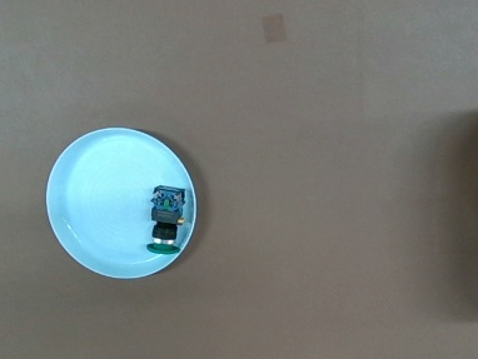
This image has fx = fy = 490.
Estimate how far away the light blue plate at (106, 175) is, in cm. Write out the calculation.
Actual size ~ 18.7 cm
Edge pixels: (66, 148), (176, 258)
Apparent size = sqrt((176 - 66)**2 + (258 - 148)**2) = 156 px
Distance from the camera = focal length * actual size / apparent size = 490 * 18.7 / 156 = 58.7 cm
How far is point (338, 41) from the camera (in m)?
0.55
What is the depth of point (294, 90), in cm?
56.3
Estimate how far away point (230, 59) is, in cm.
56.3
